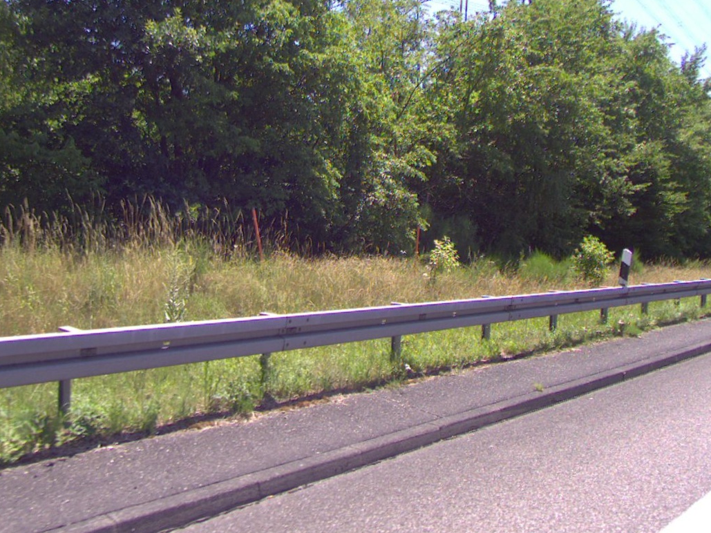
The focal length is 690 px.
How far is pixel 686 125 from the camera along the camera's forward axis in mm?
35527

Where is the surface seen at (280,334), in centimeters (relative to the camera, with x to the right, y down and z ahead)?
(-64, 54, 571)

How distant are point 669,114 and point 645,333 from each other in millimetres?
27461

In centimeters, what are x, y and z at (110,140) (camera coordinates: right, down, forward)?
(-478, -238, 1278)

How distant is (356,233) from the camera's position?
61.7 feet

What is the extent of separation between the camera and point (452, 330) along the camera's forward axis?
9.59 m

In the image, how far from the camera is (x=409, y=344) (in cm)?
833

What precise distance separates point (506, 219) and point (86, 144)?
18117mm

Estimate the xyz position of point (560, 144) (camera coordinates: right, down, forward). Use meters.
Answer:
(7.62, -4.52, 28.10)

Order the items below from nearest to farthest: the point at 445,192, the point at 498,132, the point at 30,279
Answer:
1. the point at 30,279
2. the point at 498,132
3. the point at 445,192

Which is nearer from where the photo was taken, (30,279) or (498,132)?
(30,279)

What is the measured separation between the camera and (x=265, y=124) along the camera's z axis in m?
17.9

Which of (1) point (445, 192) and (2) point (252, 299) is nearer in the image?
(2) point (252, 299)

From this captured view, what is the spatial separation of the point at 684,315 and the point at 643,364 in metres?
5.58

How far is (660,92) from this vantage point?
1573 inches

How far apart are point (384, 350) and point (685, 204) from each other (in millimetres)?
33952

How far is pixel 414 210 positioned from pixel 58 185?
1278cm

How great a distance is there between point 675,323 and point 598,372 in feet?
18.7

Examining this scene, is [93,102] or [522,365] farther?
[93,102]

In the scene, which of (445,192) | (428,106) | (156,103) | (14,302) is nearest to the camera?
(14,302)

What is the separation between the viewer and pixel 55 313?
7.48 meters

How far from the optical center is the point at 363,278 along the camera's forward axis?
515 inches

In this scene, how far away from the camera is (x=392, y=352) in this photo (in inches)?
301
